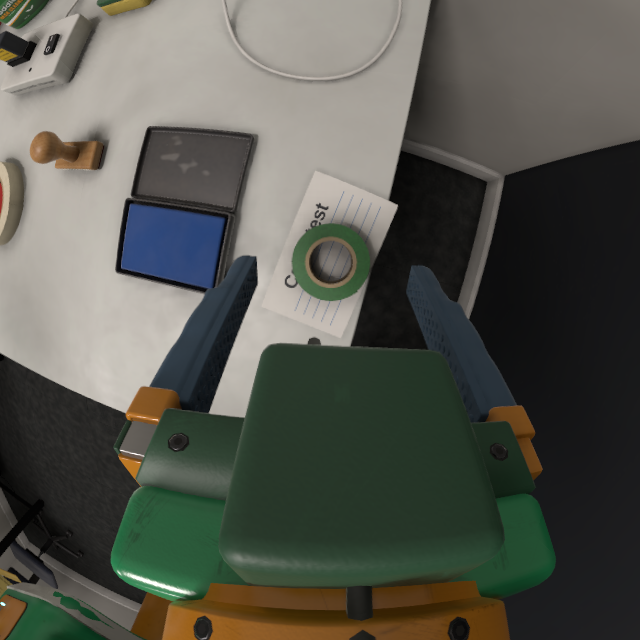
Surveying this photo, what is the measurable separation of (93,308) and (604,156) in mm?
922

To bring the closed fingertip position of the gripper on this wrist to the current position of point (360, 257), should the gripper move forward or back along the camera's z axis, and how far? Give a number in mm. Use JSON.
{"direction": "forward", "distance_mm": 80}

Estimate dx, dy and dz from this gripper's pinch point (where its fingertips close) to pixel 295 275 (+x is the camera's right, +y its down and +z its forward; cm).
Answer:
(-2.7, -1.1, 8.5)

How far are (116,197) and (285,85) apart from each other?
194 millimetres

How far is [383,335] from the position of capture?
1.117 metres

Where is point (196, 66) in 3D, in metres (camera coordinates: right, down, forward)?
(-0.119, -0.244, 0.223)

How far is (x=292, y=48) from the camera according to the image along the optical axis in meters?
0.219

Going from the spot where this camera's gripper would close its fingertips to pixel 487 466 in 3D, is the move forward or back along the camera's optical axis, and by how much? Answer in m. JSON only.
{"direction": "back", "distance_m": 0.112}

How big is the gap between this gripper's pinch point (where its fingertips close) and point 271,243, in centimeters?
11.8

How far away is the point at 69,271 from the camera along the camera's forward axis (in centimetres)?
27.5

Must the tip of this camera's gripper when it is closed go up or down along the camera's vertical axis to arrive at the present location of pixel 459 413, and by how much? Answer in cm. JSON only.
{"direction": "down", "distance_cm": 3.7}

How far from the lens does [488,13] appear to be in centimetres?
24.4

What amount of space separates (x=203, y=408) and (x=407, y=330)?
1.079m

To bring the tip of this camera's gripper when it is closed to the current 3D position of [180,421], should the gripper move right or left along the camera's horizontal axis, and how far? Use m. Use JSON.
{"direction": "left", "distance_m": 0.037}

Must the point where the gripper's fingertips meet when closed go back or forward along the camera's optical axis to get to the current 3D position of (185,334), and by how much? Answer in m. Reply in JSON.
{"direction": "back", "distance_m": 0.064}

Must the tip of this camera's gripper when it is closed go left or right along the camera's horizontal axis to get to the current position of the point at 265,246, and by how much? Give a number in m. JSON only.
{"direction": "left", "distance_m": 0.054}

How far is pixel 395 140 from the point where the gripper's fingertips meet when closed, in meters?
0.162

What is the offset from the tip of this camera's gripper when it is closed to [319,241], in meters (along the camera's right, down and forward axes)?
(-0.008, -0.037, 0.078)

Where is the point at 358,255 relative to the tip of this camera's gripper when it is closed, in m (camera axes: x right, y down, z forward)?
(0.023, -0.026, 0.080)

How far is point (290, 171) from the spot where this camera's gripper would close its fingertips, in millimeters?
136
